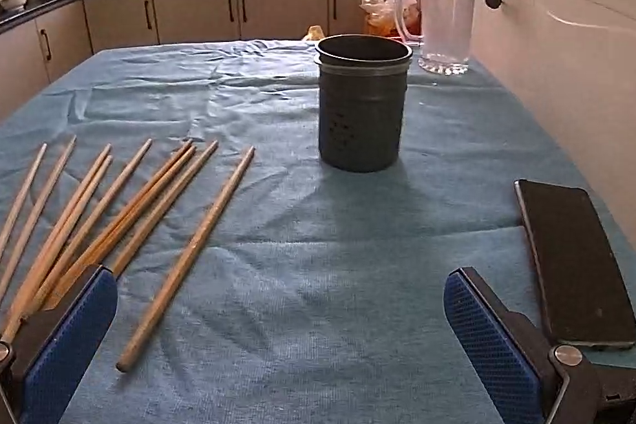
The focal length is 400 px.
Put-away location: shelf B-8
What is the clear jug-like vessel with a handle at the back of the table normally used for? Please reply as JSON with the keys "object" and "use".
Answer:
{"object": "clear vessel with a handle", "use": "holding liquids or drinks"}
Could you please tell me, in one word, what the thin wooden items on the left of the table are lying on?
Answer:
Tablecloth
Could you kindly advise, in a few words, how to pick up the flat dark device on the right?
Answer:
Grip gently by its long edges.
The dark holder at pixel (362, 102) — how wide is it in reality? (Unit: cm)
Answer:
The span of the dark holder at pixel (362, 102) from edge to edge is 7.1 cm.
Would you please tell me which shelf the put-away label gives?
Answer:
The label gives shelf B-8.
